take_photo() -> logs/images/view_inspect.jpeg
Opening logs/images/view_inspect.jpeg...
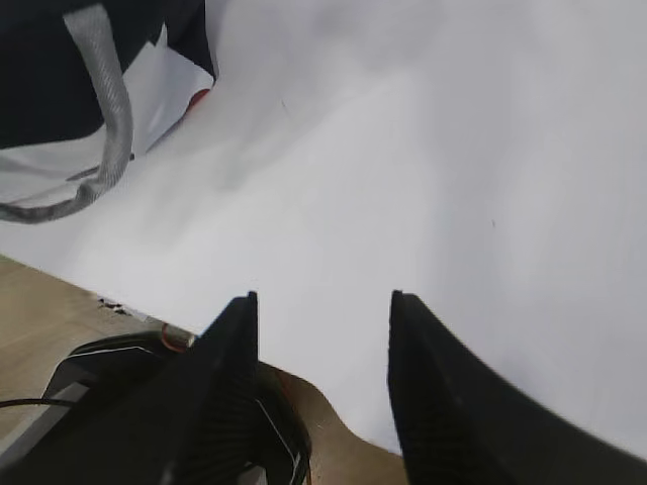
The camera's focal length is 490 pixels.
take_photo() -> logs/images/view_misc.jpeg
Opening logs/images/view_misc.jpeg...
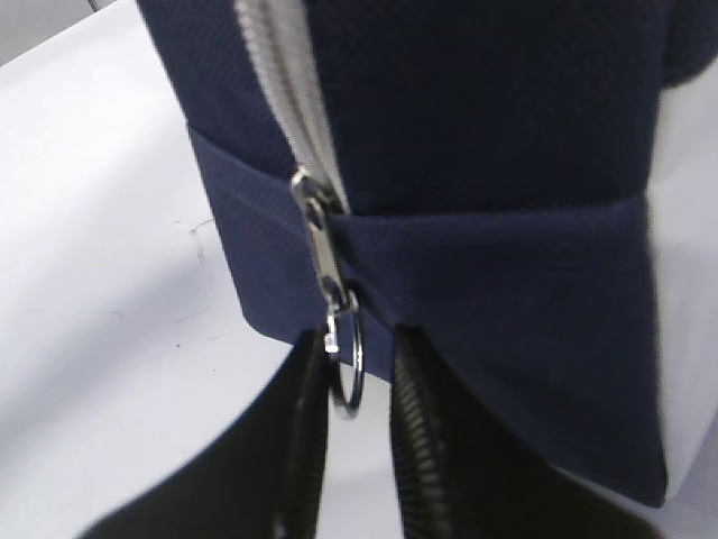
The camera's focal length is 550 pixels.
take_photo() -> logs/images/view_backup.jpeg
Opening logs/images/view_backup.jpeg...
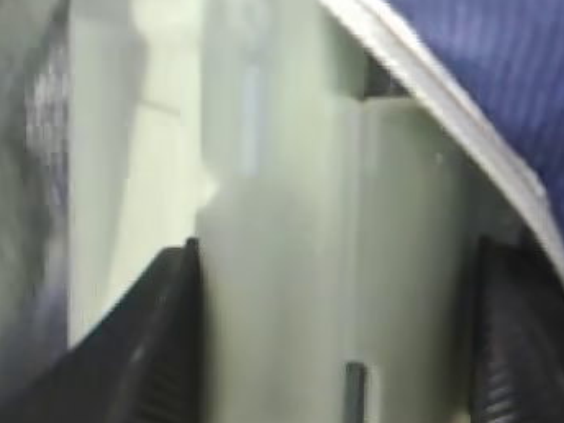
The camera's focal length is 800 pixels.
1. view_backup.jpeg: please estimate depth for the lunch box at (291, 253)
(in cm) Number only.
9.4
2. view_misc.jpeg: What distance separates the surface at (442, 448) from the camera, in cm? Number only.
7.4
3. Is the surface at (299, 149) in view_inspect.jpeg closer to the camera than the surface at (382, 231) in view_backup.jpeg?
nope
